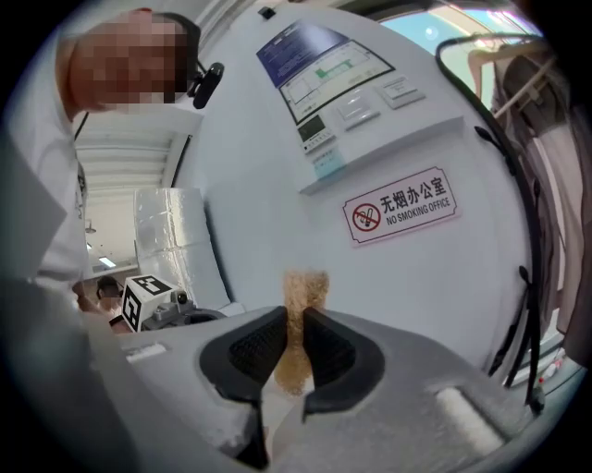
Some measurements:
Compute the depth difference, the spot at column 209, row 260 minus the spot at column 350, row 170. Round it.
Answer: ~14 inches
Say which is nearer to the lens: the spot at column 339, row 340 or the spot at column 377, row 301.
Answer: the spot at column 339, row 340
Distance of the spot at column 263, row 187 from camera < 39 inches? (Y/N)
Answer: Y
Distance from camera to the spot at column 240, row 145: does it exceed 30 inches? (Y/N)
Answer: N
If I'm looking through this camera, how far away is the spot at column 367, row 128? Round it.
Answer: ~9 inches
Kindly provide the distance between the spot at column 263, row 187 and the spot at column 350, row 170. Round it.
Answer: ~12 inches
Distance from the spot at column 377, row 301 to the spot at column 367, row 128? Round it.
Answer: ~16 inches
